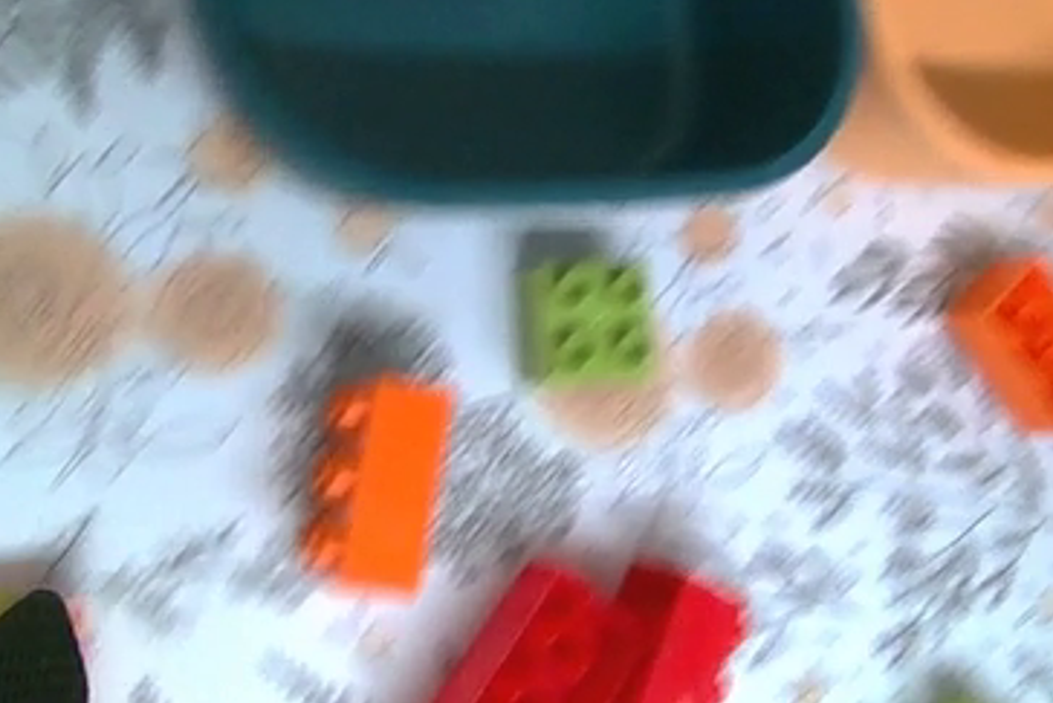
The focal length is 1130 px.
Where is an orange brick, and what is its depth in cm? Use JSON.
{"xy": [377, 481], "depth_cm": 25.3}
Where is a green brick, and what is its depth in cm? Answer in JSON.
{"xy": [585, 313], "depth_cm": 29.3}
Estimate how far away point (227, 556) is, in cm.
26.8
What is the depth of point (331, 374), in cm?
28.5
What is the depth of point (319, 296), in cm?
28.6
